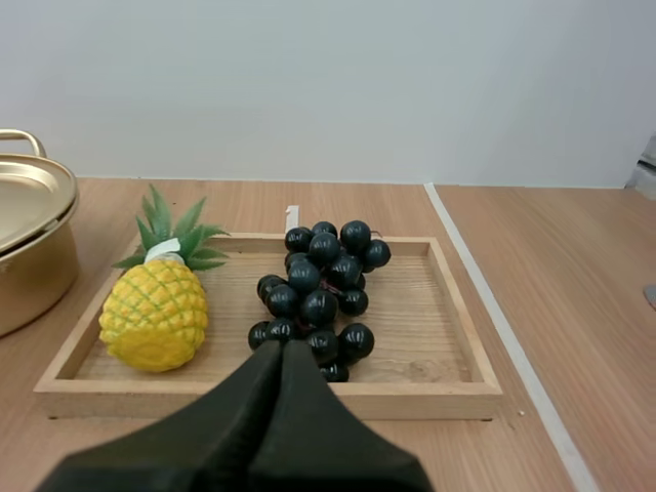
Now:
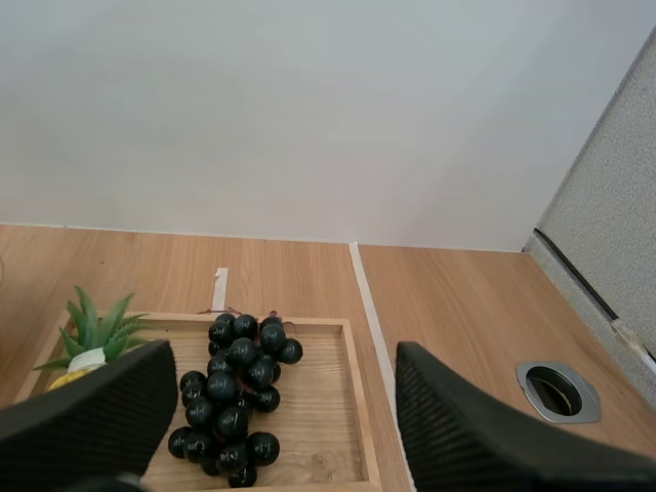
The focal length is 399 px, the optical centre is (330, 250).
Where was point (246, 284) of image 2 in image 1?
[319, 218]
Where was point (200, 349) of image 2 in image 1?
[275, 267]
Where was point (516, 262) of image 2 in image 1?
[620, 198]
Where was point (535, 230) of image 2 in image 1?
[640, 162]
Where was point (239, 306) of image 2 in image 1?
hidden
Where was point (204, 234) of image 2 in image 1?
[272, 179]
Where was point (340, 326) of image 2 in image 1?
[427, 244]
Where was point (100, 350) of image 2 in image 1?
[176, 240]
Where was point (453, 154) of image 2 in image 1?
[539, 66]
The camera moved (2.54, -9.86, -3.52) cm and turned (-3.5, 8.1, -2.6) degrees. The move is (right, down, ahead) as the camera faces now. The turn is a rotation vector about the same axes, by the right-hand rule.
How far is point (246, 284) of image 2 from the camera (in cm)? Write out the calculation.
Match in image 1: (319, 218)
Lens distortion: small
Corrected for the turn = (319, 218) rotated by (3.5, -8.1, 2.6) degrees = (264, 191)
Parallax in y = 191 − 284 = -93 px
Pixels from centre = 191 − 250 = -59 px
Depth = (focal length × move down − pixels from centre × move ahead) ÷ parallax = (399 × (-9.86) − (-59) × (-3.52)) ÷ (-93) = (-3934.14 − 207.68) ÷ (-93) = -4141.82 ÷ (-93) = 44.5 cm
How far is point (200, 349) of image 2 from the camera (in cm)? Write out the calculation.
Match in image 1: (275, 267)
Lens distortion: small
Corrected for the turn = (275, 267) rotated by (3.5, -8.1, 2.6) degrees = (216, 239)
Parallax in y = 239 − 349 = -110 px
Pixels from centre = 239 − 250 = -11 px
Depth = (focal length × move down − pixels from centre × move ahead) ÷ parallax = (399 × (-9.86) − (-11) × (-3.52)) ÷ (-110) = (-3934.14 − 38.72) ÷ (-110) = -3972.86 ÷ (-110) = 36.1 cm
